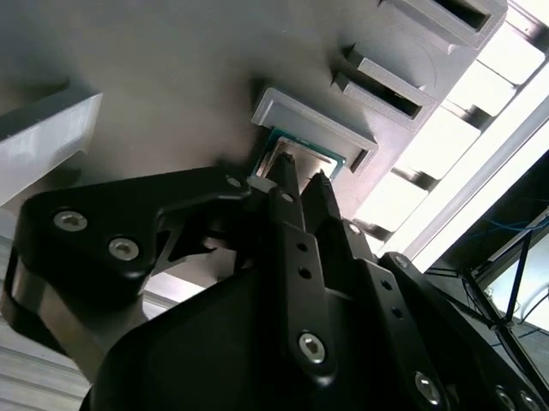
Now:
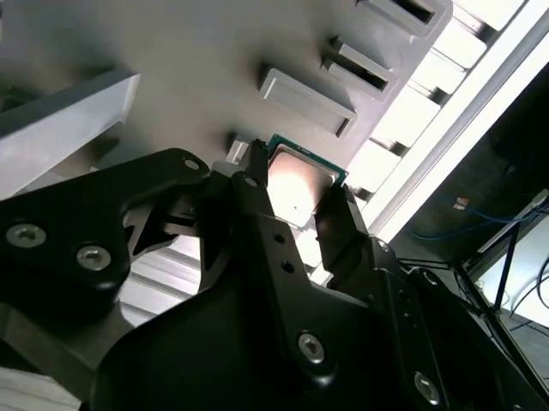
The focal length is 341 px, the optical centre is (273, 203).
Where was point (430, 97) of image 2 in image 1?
[466, 118]
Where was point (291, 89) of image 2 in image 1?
[293, 114]
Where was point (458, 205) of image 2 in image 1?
hidden
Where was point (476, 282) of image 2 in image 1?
[485, 290]
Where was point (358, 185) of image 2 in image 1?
[373, 223]
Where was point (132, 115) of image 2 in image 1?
[95, 143]
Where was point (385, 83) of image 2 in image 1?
[417, 109]
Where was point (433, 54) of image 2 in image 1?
[476, 67]
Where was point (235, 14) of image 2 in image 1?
[220, 18]
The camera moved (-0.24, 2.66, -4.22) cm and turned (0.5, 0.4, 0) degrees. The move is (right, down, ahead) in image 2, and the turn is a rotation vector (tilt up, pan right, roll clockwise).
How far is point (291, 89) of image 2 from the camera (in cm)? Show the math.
Same point in image 1: (293, 114)
Lens distortion: small
Without the rotation = (293, 114) rotated by (-0.5, -0.4, 0) degrees = (291, 117)
Shift in y = 117 - 89 = 28 px
Pixels from centre = 117 - 203 = -86 px
Depth = (focal length * move down - pixels from centre * move ahead) / shift = (341 * 2.66 - (-86) * (-4.22)) / 28 = (907.06 - 362.92) / 28 = 544.14 / 28 = 19.4 cm
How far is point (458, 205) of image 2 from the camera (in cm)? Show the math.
Same point in image 1: hidden, so can't triangulate
Depth by eye ~ 123.3 cm
